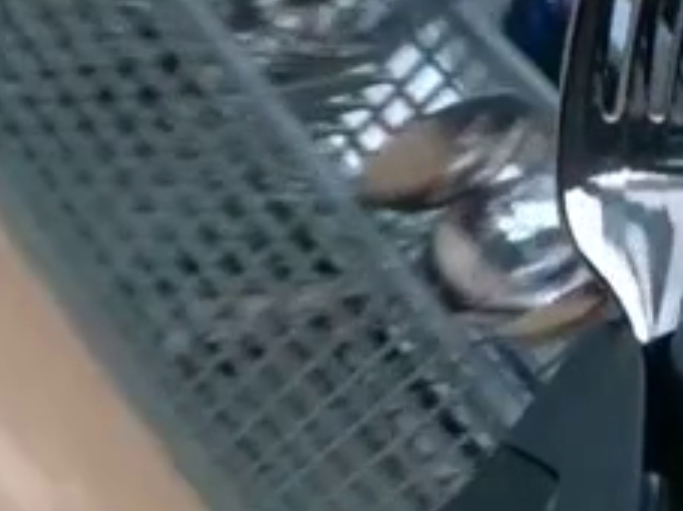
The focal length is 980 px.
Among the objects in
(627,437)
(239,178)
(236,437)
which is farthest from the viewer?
(236,437)

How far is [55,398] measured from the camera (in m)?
0.351

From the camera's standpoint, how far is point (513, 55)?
325 millimetres

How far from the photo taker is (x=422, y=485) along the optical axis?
0.285 meters

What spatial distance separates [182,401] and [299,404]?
0.051 m

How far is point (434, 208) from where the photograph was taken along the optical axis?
26.9 centimetres

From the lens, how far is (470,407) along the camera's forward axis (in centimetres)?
26.5

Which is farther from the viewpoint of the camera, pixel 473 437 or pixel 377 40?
pixel 377 40

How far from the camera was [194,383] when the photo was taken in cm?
33.3

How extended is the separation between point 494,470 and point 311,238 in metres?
0.215

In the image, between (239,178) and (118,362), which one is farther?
(118,362)

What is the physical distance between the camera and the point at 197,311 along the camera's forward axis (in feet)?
1.058

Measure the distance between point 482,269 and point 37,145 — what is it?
166mm

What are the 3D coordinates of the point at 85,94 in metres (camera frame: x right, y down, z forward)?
(-0.077, -0.051, 0.326)

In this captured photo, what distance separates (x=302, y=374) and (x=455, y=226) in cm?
7.0

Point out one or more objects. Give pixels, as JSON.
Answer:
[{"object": "fork", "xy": [669, 34]}]

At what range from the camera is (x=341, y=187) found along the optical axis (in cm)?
27.3

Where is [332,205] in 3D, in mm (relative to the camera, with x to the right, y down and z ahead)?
(-1, -14, 276)
